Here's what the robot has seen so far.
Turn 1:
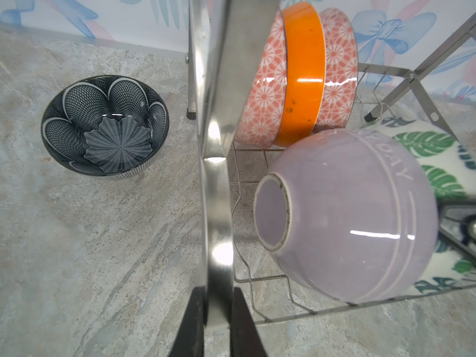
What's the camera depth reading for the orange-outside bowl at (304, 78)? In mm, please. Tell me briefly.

That's 153 mm.

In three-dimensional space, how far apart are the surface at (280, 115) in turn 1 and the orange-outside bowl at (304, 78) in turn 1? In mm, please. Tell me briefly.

About 29 mm, straight-line.

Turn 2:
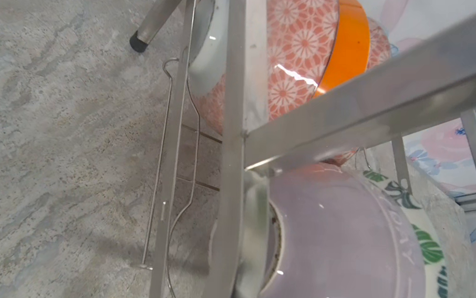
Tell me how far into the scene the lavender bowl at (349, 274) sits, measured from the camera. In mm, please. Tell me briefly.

Estimated at 144 mm.

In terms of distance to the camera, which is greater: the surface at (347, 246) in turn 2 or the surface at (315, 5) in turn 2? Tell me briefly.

The surface at (315, 5) in turn 2 is the farther one.

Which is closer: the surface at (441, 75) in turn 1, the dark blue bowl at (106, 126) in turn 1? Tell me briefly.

Closer: the dark blue bowl at (106, 126) in turn 1

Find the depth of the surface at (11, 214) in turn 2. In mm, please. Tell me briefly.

That's 171 mm.

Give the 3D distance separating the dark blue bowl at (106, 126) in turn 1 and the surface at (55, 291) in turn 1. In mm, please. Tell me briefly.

About 166 mm apart.

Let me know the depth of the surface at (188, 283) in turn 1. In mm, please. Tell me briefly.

The surface at (188, 283) in turn 1 sits about 198 mm away.

